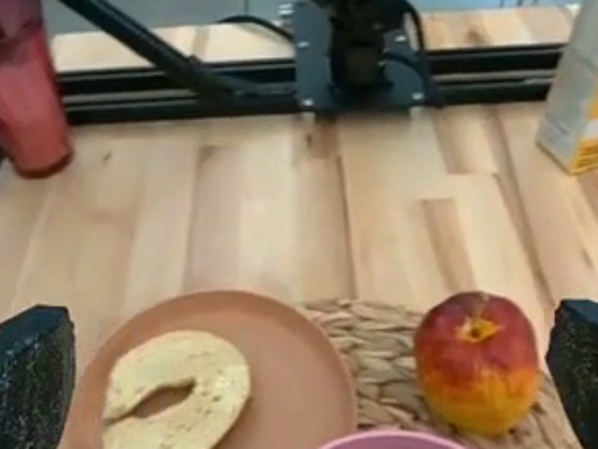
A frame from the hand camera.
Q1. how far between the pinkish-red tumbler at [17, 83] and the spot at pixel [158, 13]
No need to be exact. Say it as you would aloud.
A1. eighty-three inches

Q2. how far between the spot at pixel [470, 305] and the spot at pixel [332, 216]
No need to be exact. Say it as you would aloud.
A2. eight inches

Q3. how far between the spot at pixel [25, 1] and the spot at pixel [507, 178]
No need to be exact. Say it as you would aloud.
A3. eighteen inches

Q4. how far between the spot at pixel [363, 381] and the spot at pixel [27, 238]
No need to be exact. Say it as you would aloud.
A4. thirteen inches

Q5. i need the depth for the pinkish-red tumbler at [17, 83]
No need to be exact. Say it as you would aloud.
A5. twenty-two inches

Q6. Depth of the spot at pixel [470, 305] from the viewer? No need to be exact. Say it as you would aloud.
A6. sixteen inches

